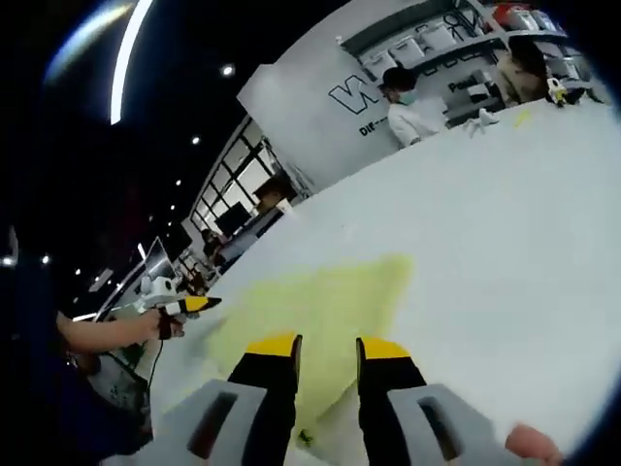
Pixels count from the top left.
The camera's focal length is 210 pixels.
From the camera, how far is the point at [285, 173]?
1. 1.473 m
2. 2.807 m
2
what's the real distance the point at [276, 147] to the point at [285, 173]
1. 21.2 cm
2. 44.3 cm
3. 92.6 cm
2
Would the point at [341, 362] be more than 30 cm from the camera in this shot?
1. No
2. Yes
1
